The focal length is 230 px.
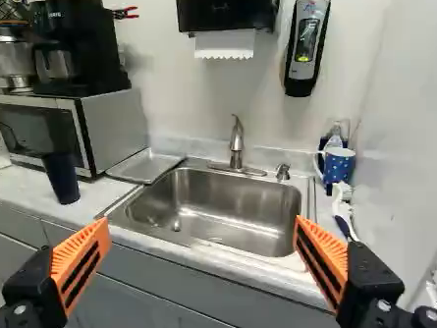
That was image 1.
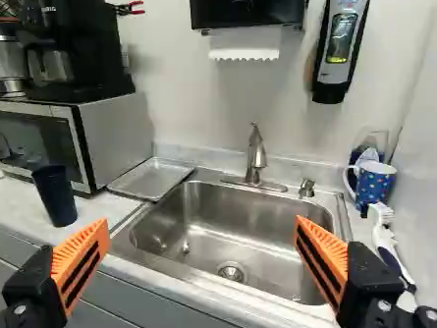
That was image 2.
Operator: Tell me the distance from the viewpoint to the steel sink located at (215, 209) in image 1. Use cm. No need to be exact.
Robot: 98 centimeters.
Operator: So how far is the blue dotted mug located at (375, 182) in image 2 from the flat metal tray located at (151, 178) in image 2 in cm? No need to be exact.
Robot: 72 centimeters.
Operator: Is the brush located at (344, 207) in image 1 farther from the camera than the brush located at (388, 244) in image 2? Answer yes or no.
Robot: Yes.
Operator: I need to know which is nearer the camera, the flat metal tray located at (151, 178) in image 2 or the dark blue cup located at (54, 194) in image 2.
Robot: The dark blue cup.
